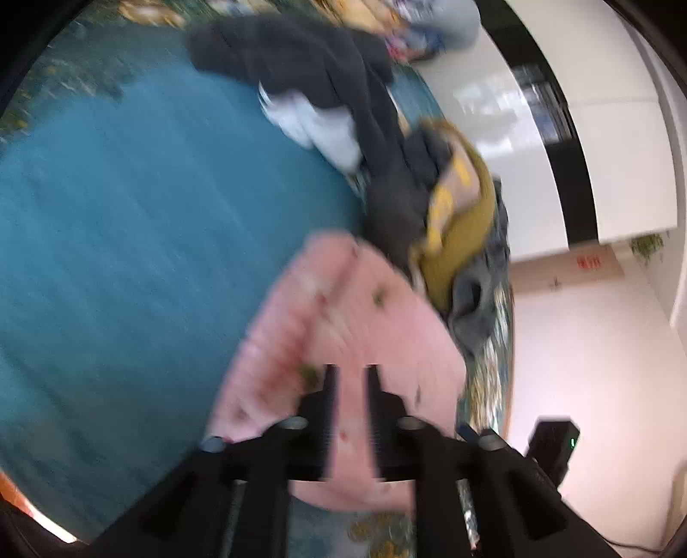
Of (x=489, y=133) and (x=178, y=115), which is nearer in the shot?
(x=178, y=115)

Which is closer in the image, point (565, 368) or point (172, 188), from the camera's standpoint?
point (172, 188)

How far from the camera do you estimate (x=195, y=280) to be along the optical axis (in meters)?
0.16

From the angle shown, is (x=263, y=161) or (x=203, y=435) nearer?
(x=203, y=435)

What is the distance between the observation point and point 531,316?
2.13 meters

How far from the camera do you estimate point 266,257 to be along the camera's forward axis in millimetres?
219

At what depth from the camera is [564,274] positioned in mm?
2075

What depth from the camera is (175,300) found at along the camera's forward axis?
0.491 ft

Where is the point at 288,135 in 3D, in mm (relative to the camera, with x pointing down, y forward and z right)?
(-193, 260, -68)

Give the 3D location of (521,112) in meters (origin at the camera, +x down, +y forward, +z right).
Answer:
(-1.109, 0.997, 1.025)

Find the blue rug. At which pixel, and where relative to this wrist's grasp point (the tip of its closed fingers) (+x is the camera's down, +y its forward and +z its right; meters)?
[128, 240], offset (-0.075, -0.004, -0.144)

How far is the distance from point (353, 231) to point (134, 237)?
0.24 metres

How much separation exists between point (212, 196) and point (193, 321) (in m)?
0.10

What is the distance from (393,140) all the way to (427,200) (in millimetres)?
92

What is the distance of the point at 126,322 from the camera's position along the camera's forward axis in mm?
121

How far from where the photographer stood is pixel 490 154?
1282 millimetres

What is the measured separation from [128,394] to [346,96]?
11.55 inches

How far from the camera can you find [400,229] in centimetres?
30.7
